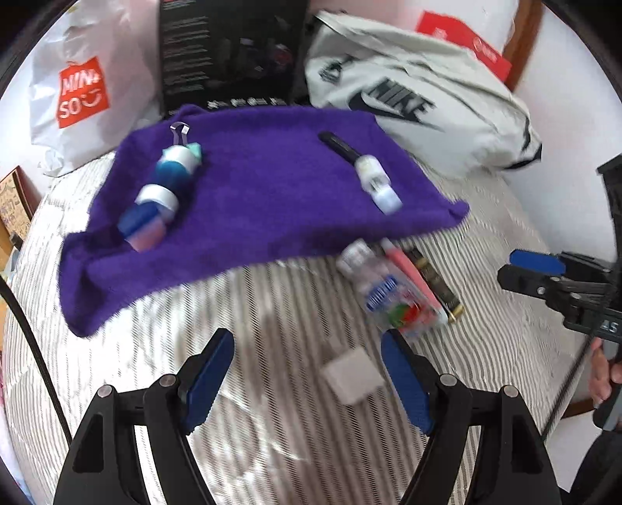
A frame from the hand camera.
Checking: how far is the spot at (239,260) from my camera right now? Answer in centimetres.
About 16.4cm from the camera.
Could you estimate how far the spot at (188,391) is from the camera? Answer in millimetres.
Estimated at 64mm.
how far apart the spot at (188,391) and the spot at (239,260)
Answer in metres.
About 0.111m.
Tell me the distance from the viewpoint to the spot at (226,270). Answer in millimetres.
It's roughly 169mm from the lens.
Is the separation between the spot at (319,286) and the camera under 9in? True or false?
true
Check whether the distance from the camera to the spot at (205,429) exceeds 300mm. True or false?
false
